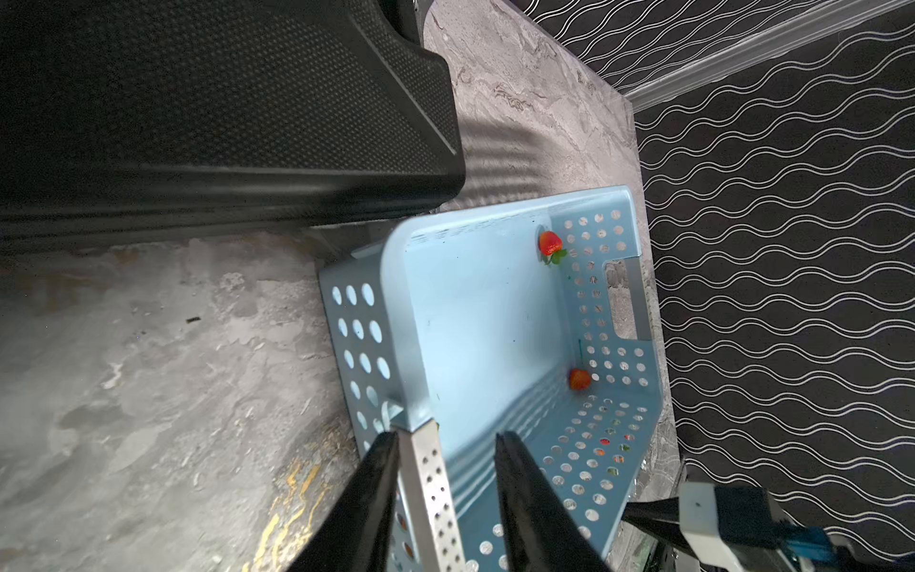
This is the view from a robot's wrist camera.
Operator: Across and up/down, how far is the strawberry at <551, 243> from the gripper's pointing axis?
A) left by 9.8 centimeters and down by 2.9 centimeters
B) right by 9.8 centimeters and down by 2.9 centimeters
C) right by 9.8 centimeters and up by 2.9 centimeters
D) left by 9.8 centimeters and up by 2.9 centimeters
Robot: B
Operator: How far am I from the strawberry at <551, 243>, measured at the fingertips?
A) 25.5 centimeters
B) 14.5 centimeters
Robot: A
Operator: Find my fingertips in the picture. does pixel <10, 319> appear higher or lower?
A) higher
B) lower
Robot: A
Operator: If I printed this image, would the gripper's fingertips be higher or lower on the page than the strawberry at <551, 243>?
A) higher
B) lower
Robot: B
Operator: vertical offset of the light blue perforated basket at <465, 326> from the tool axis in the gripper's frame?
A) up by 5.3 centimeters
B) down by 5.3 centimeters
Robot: B
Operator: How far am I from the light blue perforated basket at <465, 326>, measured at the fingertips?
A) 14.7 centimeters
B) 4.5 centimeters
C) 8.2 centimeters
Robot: A
